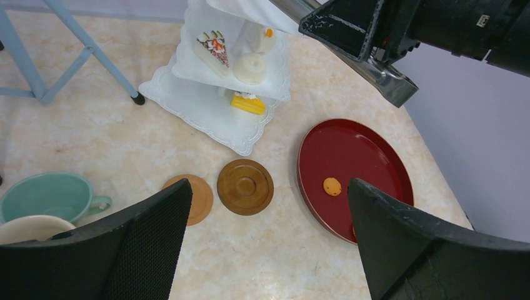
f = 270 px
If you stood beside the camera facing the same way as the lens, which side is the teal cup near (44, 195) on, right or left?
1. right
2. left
2
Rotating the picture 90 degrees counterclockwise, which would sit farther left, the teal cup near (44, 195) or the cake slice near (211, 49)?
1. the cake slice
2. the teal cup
1
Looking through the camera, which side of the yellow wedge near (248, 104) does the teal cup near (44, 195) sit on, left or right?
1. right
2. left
2
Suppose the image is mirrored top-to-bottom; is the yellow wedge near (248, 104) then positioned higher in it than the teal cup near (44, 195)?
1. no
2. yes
1
